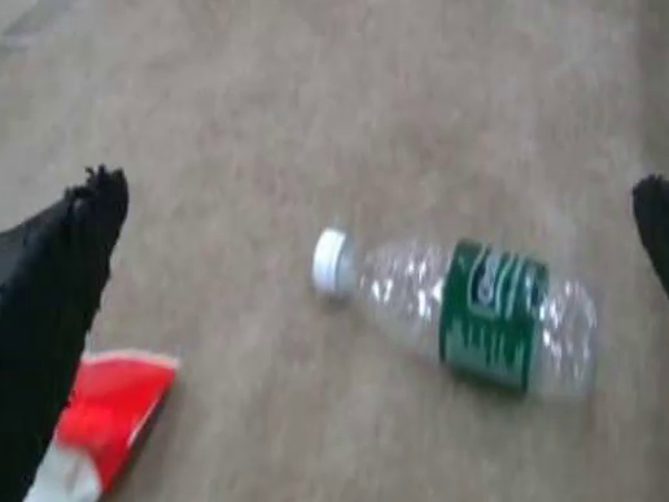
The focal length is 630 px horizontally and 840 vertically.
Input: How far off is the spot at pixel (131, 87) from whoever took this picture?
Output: Approx. 62 centimetres.
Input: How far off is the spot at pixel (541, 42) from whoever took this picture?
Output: Approx. 63 centimetres.
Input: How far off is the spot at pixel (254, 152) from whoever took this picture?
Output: Approx. 55 centimetres.
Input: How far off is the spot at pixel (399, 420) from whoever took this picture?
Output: Approx. 39 centimetres.
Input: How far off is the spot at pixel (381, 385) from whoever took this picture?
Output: Approx. 41 centimetres.
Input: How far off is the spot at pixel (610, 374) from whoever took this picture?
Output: Approx. 41 centimetres.
